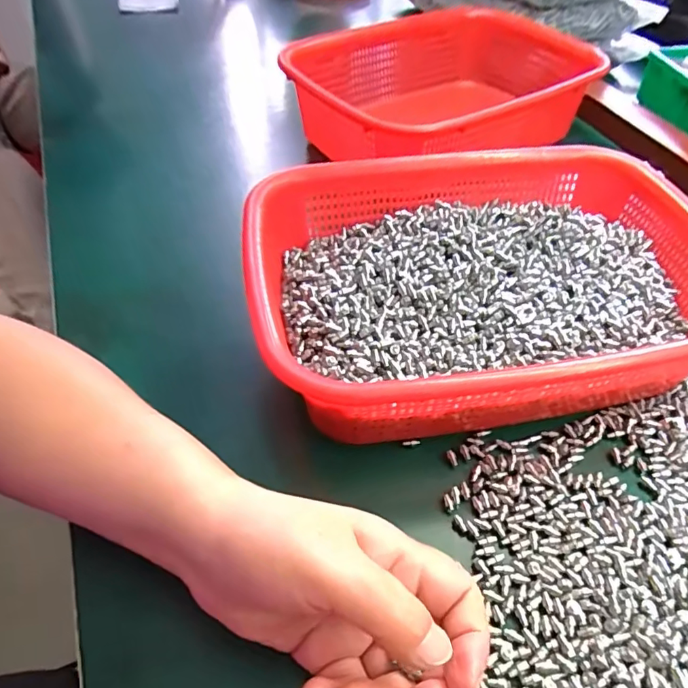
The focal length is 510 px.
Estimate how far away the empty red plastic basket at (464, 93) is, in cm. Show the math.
Opposite edges: (294, 91), (610, 66)
Physical size ≈ 31.8 cm
Size in the image = √((610 − 294)² + (91 − 66)²) = 317 px
Depth = focal length × physical size / size in the image = 510 × 31.8 / 317 = 51.2 cm
